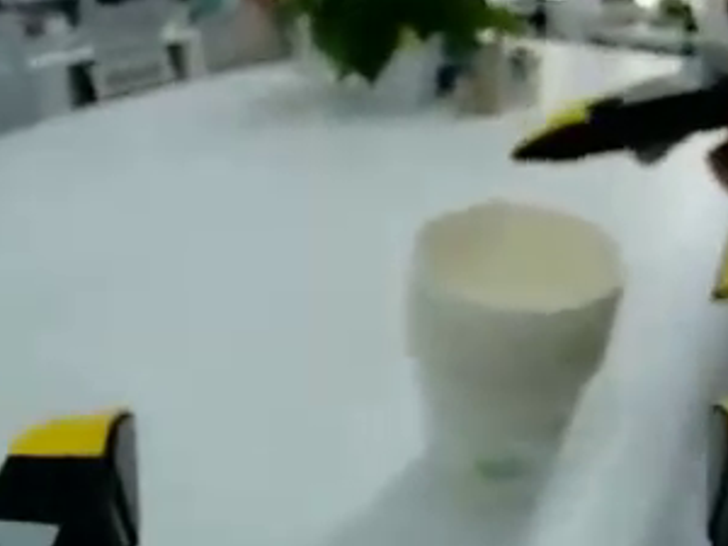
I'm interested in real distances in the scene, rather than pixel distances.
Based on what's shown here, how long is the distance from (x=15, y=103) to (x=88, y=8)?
430.5 cm

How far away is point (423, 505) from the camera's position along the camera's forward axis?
20.8 cm

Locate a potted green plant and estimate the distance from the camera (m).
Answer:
(401, 1), 0.677 m

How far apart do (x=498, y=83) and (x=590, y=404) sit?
62.9 centimetres

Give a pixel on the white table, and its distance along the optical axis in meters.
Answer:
(107,253), 0.416 meters

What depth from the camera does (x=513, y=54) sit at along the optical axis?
2.482 ft

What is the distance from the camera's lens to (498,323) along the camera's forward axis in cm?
15.0

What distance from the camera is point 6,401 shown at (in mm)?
255

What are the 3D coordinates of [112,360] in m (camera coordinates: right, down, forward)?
(-0.158, 0.059, 0.296)

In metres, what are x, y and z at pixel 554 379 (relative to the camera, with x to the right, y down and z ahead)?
(0.061, 0.036, 0.157)

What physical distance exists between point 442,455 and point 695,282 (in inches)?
9.99

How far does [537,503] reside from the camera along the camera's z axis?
0.662 ft

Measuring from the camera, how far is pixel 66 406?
0.258 m

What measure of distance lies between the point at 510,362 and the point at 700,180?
0.504 meters

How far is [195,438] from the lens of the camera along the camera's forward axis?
24.5cm

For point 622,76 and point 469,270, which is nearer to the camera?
point 469,270

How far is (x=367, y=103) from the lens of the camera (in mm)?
857

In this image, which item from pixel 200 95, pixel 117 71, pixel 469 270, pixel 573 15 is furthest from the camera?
pixel 573 15

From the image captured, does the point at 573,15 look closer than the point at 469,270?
No
